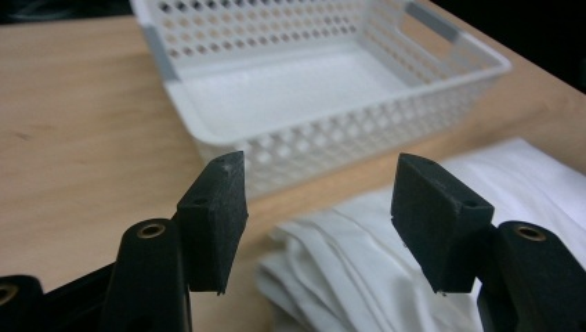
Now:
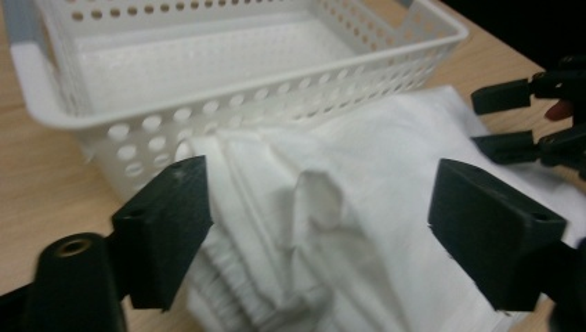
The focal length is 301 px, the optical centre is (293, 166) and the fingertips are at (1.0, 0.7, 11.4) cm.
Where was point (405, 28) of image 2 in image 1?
[450, 60]
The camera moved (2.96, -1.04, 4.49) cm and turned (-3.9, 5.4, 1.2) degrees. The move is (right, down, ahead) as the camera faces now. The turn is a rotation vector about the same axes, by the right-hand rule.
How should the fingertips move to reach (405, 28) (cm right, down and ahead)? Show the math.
Same point in image 1: (450, 60)
Lens distortion: small, but the parallax is too slight for a reliable depth
Depth by eye ≈ 28.3 cm
Right of the camera ≈ 10.7 cm
Down from the camera ≈ -13.1 cm
Offset = (right, down, depth) - fingertips = (10.7, -13.1, 28.3) - (1.0, 0.7, 11.4) = (9.7, -13.8, 16.9) cm
Between the fingers? no
